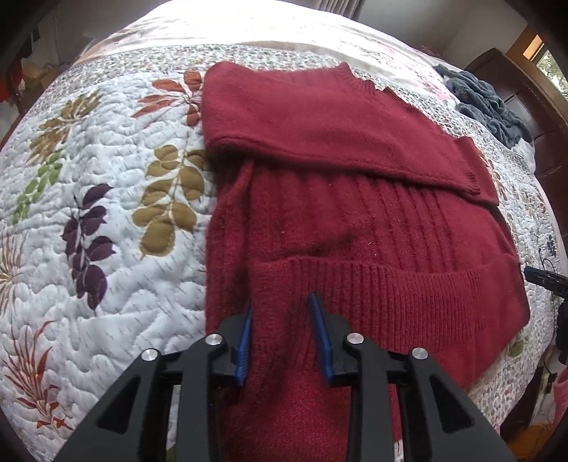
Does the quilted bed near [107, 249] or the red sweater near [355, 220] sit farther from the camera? I'd go with the red sweater.
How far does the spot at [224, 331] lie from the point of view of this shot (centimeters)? Looks like 8.4 cm.
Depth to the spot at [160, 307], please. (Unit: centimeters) Somewhere near 10.0 cm.
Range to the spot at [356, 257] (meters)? Depth: 0.140 m.
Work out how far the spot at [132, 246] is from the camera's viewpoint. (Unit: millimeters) 104 mm.
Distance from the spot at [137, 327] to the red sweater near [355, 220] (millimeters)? Somewhere around 155 mm.
